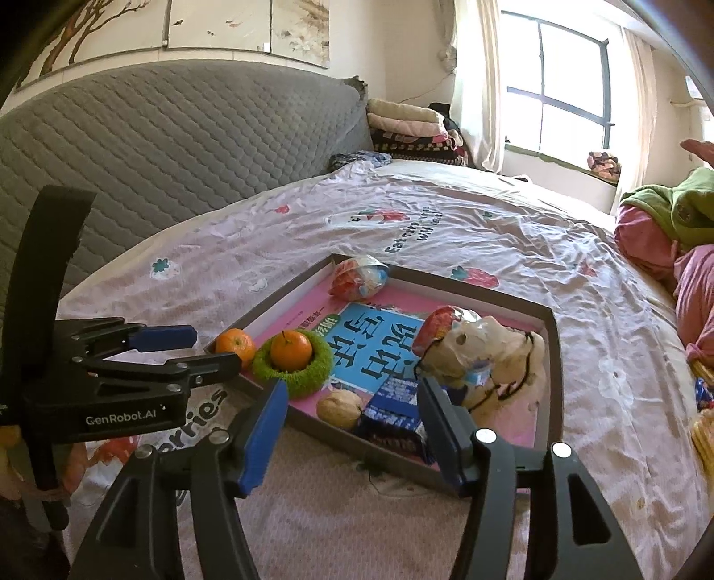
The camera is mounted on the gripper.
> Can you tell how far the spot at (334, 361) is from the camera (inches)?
That's 10 inches.
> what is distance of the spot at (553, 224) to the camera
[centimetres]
I'd say 58 centimetres.
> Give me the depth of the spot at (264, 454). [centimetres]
8 centimetres or so.
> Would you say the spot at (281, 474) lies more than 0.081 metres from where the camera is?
yes
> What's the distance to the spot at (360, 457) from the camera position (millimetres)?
Somewhere near 173 millimetres.
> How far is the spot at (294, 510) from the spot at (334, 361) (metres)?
My estimate is 0.14 metres.
